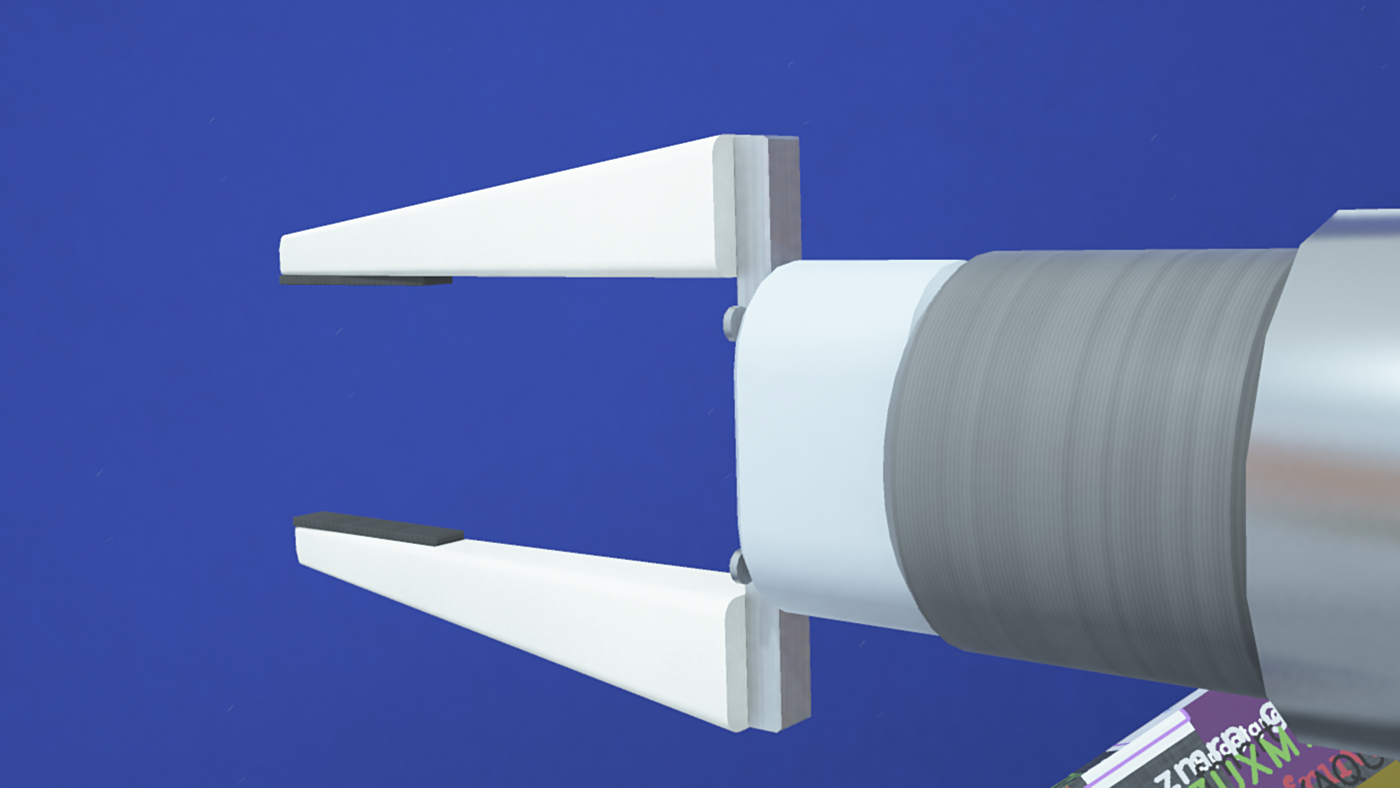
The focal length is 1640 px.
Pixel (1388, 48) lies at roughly 1.37 m from the camera.
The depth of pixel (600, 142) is 1.35 m.
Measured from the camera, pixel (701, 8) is 1.38 m away.
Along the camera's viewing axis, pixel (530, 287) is 1.32 m out.
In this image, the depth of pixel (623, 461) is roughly 1.29 m.
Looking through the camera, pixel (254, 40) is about 1.38 m away.
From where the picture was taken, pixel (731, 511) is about 1.28 m away.
